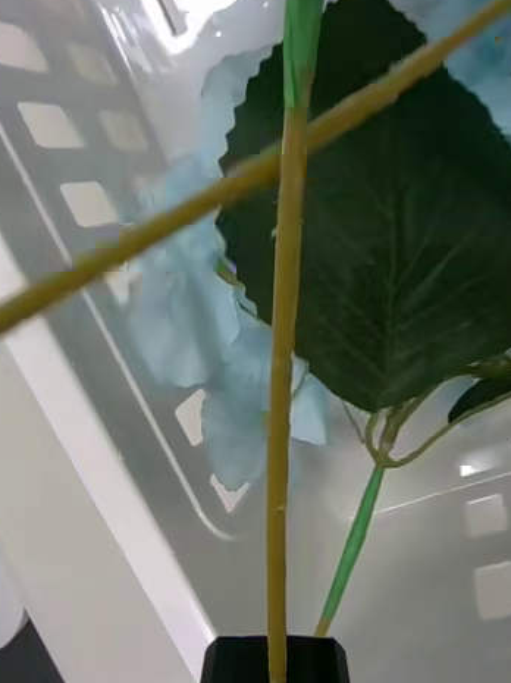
**Question:** How far into the scene is the spot at pixel (25, 200), counting from the camera? In m, please.
**Answer:** 0.158 m

**Question:** From where this photo was taken, how far away is the spot at pixel (336, 190)? In m, please.
**Answer:** 0.141 m

**Question:** What's the spatial distance between the spot at pixel (30, 473) and the spot at pixel (25, 200)? In m, please.
**Answer:** 0.197 m

**Question:** distance from camera to the spot at pixel (204, 629)? In m, please.
**Answer:** 0.160 m

**Question:** What distance is the spot at pixel (416, 187) from the camera at? In m, please.
**Answer:** 0.138 m

**Question:** From this vantage point, how far off is the spot at pixel (218, 165)? In m, please.
**Answer:** 0.148 m

